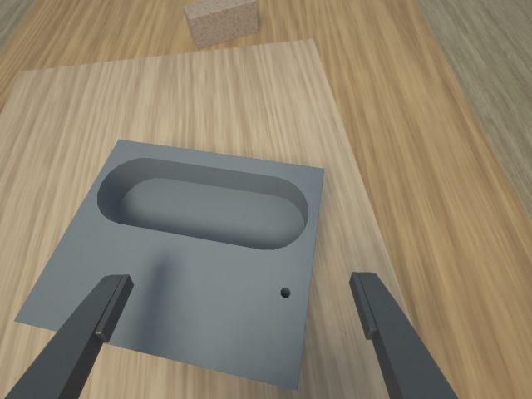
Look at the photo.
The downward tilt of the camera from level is 62 degrees.
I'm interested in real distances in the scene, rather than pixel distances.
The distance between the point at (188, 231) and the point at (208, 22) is 9.3 inches.
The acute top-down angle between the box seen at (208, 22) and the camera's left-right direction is 24 degrees.
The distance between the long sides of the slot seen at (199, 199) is 1.9 inches.
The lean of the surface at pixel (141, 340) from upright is 90 degrees.
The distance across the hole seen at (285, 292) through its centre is 0.2 inches.
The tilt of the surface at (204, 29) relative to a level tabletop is 90 degrees.
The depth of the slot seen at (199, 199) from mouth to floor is 1.0 inches.
